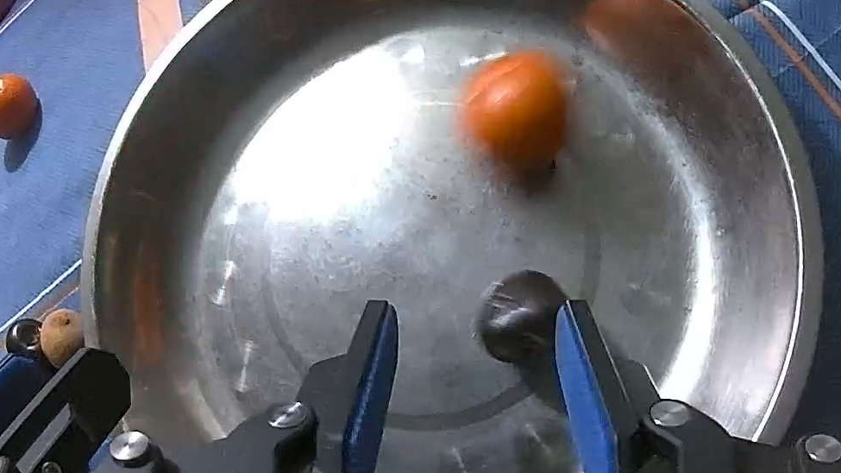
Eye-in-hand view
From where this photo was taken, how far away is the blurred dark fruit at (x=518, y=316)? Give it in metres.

0.144

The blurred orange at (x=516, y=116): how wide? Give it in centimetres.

3.3

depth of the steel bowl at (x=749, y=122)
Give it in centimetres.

13.9

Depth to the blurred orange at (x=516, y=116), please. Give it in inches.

6.0

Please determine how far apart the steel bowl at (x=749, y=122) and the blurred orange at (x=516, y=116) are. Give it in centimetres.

7.0

